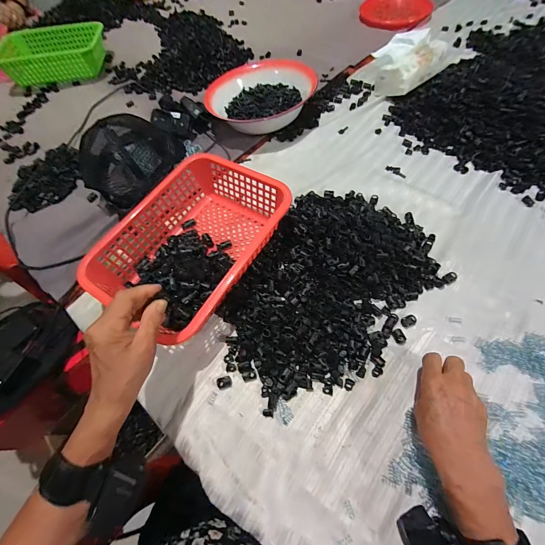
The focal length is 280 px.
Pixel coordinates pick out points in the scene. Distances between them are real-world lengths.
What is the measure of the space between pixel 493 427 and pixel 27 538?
1.628ft

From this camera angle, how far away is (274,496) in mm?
319

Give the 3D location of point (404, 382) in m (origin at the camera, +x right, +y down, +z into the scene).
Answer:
(0.176, 0.146, 0.371)

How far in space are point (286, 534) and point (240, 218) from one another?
1.482 ft

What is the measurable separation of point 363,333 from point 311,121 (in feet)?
1.684

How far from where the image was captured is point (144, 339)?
283mm

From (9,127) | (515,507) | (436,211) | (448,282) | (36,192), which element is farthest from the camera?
(9,127)

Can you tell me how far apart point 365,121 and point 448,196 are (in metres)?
0.264

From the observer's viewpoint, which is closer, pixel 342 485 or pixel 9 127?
pixel 342 485

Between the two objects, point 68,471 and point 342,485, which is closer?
point 68,471

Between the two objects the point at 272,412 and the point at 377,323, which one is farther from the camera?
the point at 377,323

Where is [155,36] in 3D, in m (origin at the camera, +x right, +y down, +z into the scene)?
(-0.395, -0.795, 0.939)

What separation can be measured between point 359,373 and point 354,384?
16 millimetres

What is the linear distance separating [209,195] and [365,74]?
1.765ft

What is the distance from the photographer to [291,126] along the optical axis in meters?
0.643

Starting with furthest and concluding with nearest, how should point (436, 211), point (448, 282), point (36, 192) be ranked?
point (36, 192)
point (436, 211)
point (448, 282)

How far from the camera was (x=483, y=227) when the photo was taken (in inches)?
18.78

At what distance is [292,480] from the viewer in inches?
12.92

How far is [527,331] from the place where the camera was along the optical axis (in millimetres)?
393

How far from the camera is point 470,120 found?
0.569 meters

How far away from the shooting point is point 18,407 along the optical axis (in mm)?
584

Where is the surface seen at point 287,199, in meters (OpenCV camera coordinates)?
(0.023, -0.113, 0.434)

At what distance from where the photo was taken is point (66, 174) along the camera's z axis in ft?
2.008
